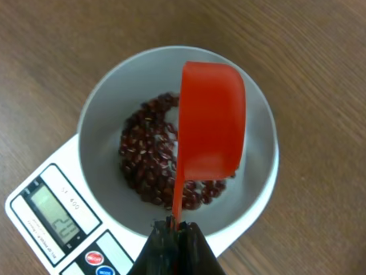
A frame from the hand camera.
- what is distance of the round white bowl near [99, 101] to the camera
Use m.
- I'd say 0.169 m.
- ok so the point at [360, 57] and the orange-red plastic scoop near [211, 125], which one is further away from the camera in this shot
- The point at [360, 57] is the farther one.
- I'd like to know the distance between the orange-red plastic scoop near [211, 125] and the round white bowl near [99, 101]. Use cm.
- 9.5 cm or so.
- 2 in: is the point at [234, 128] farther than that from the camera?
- Yes
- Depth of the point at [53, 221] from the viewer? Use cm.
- Somewhere near 21.5 cm.
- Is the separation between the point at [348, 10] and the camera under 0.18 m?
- No
